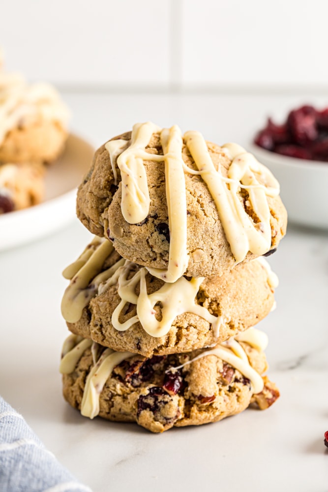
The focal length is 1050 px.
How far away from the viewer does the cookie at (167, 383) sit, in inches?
14.0 in
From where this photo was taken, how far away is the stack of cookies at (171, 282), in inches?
13.5 in
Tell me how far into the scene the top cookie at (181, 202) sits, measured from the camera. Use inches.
13.0 in
